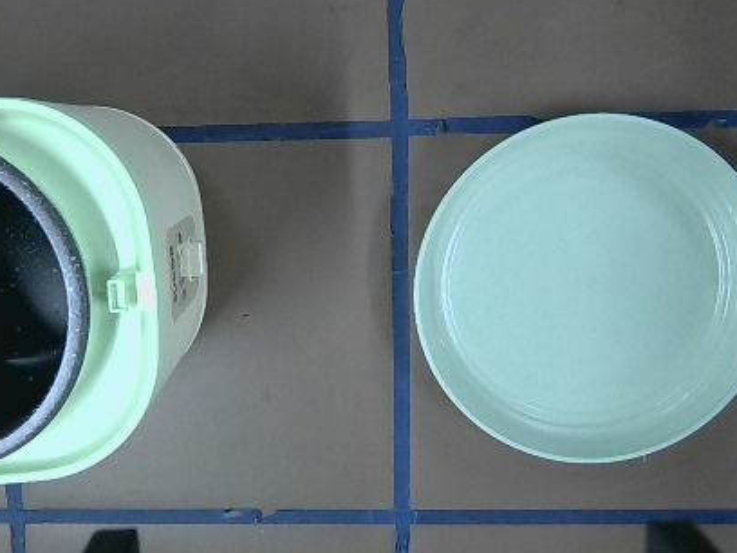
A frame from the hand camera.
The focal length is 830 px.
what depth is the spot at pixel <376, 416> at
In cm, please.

Approximately 51.6 centimeters

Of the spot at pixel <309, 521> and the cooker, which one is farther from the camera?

The spot at pixel <309, 521>

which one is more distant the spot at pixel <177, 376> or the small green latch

The spot at pixel <177, 376>

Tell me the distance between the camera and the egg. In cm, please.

No egg visible

